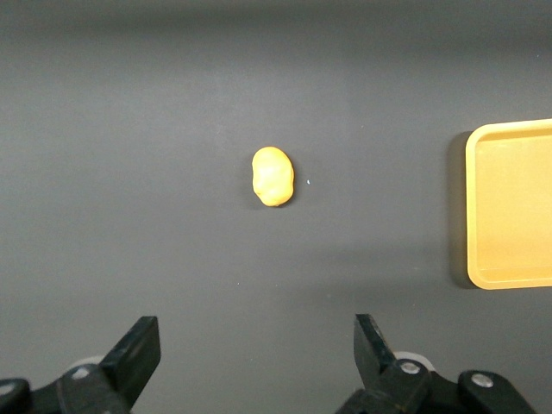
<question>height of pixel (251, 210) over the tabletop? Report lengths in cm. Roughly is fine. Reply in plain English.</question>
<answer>Measured up from the tabletop, pixel (251, 210) is at 0cm.</answer>
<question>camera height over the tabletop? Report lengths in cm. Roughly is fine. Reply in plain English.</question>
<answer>The lens's height over the tabletop is 56cm.</answer>
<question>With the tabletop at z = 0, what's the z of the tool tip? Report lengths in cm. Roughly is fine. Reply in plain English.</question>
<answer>The fingertips are 41cm off the tabletop.</answer>
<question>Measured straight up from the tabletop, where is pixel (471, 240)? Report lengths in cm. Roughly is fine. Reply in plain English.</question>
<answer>Measured up from the tabletop, pixel (471, 240) is at 3cm.</answer>
